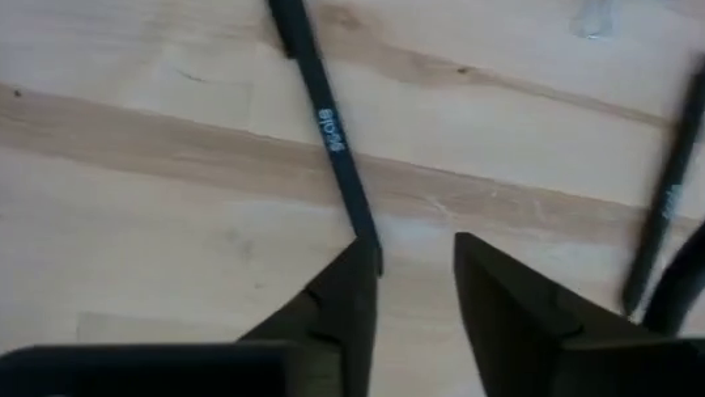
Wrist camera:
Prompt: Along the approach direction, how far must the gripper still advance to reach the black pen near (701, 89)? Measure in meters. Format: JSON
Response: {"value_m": 0.111}

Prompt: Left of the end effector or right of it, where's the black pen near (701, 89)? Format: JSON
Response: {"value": "right"}

